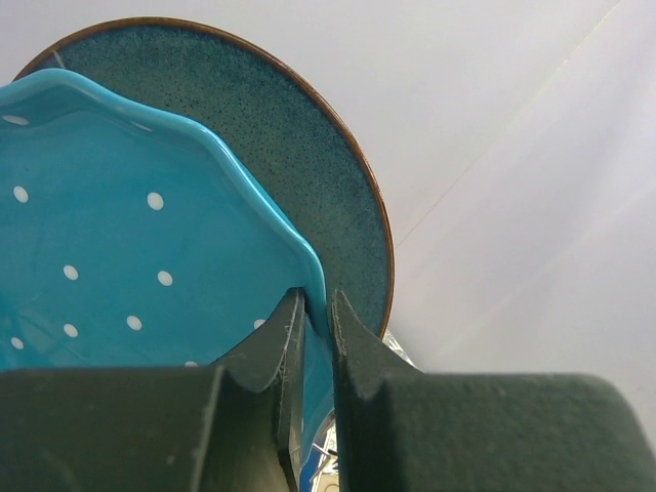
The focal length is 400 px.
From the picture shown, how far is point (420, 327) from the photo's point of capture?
92.8cm

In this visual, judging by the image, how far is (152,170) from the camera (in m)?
0.146

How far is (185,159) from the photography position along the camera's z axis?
14.2cm

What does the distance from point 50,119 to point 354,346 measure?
0.443 feet

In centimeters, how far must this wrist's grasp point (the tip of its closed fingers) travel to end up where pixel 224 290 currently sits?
3.7

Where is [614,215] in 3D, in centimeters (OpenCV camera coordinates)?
(49.1, -5.7, 66.2)

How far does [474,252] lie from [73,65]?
2.599ft

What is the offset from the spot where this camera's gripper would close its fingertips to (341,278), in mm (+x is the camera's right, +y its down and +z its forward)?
(11, -6, 20)

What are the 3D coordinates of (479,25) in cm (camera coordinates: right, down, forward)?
(20.3, -28.6, 50.7)

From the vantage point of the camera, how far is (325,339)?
0.143 m

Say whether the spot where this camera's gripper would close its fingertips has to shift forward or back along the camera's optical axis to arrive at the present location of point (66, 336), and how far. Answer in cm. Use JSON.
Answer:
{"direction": "forward", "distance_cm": 3.0}

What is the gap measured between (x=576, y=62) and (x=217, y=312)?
2.571ft

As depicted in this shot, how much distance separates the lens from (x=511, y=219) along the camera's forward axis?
0.773 metres

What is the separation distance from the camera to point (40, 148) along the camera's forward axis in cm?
14.9

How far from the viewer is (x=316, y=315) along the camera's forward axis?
0.142 metres

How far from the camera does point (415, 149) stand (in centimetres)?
65.7

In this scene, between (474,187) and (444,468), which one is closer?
(444,468)

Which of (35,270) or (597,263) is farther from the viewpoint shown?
(597,263)

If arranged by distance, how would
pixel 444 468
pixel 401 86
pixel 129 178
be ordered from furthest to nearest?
pixel 401 86
pixel 129 178
pixel 444 468

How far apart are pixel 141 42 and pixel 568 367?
834 millimetres

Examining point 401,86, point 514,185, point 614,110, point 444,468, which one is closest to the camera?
point 444,468

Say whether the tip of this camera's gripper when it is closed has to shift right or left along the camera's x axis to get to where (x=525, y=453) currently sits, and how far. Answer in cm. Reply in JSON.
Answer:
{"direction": "right", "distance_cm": 1.7}

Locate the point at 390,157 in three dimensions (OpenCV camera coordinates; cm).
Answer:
(11.0, -14.5, 63.2)

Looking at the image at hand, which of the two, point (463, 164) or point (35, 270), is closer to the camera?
point (35, 270)

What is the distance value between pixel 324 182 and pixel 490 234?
73.1 cm

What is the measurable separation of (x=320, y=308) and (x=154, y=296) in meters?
0.073

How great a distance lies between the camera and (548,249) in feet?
2.407
